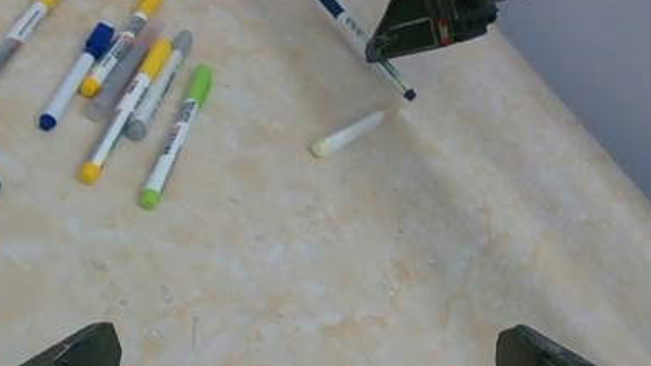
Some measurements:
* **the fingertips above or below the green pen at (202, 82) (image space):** below
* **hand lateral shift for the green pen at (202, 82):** 75 mm to the left
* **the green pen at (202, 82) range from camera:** 452 mm
